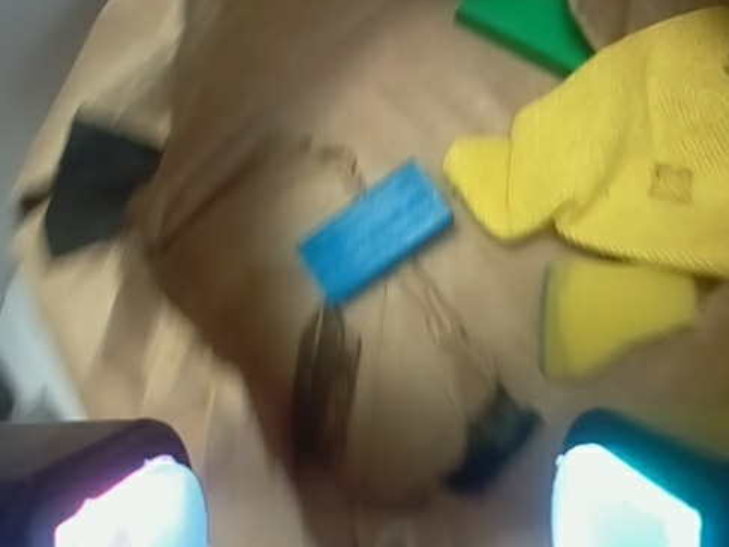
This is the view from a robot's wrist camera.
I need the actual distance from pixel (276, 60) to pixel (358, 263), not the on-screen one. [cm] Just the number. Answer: 9.3
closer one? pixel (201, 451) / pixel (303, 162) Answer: pixel (201, 451)
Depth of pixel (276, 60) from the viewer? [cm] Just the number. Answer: 20.8
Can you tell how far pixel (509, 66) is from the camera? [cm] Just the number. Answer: 21.9
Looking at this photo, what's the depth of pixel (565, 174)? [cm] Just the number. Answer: 18.7
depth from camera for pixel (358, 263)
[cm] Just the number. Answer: 20.4
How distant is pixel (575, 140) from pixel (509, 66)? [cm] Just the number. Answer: 5.4
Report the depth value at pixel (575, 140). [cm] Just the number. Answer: 18.8
